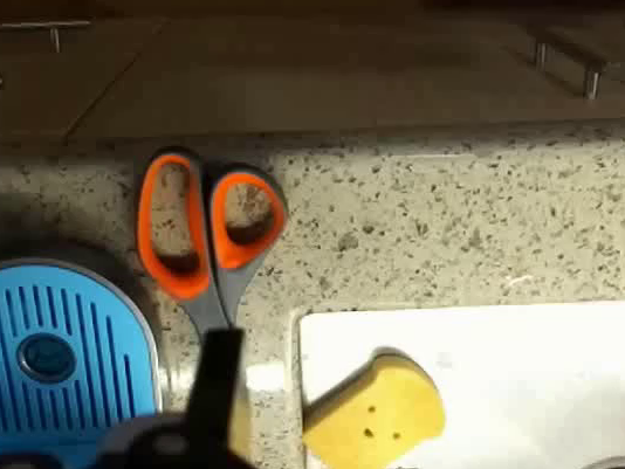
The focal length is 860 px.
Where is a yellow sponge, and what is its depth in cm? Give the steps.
Location: (380, 413)
Edges: (322, 460), (429, 379)
Apparent span = √((429 - 322)² + (460 - 379)²) = 134 px
Actual span ≈ 10.6 cm
Distance from the camera = focal length · actual span / apparent span = 860 · 10.6 / 134 = 68.0 cm
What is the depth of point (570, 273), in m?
0.46
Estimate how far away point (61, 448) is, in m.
0.44
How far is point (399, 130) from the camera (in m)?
0.43
